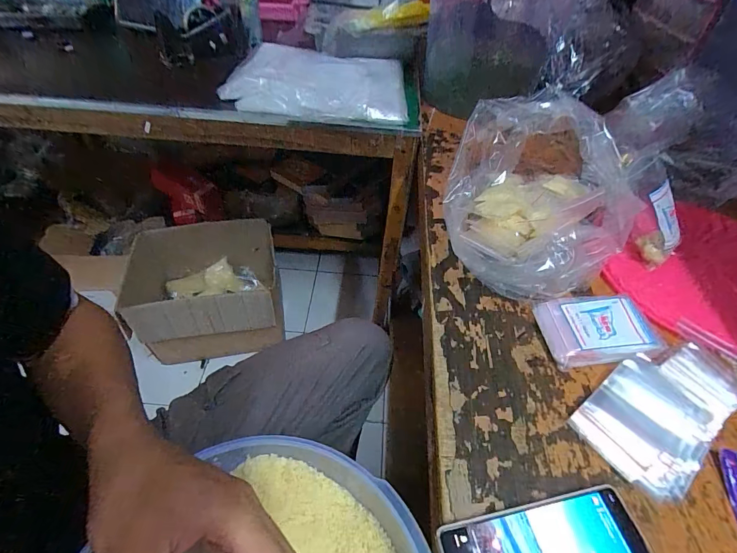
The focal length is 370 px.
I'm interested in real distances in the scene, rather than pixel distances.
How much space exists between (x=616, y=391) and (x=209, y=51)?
42.15 inches

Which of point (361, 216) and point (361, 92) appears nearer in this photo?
point (361, 92)

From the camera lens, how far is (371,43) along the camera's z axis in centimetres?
85.9

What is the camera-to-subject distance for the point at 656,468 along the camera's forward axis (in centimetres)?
34.1

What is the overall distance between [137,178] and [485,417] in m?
1.458

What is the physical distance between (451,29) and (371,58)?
0.219m

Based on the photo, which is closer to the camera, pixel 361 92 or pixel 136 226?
pixel 361 92

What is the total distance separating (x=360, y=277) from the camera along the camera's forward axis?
1.592 metres

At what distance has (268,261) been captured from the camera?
1.391 m

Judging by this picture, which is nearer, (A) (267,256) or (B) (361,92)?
(B) (361,92)

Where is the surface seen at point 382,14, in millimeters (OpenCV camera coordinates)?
(31, -572, 809)

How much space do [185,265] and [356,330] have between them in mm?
1059

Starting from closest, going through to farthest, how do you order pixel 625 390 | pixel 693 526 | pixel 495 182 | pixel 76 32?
pixel 693 526 < pixel 625 390 < pixel 495 182 < pixel 76 32

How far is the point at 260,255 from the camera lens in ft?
4.568

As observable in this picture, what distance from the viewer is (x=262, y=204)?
1.463m

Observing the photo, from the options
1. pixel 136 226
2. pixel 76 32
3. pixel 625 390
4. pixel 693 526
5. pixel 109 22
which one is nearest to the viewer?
pixel 693 526

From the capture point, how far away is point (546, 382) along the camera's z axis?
40.4cm

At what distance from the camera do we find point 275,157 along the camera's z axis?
1323mm

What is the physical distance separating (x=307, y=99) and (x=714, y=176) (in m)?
0.695

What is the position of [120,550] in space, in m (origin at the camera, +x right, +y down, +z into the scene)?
(-0.131, 0.145, 0.196)

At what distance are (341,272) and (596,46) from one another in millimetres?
1126

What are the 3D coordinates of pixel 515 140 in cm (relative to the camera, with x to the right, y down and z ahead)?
(22.6, -21.0, 57.0)

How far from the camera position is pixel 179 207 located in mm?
1359
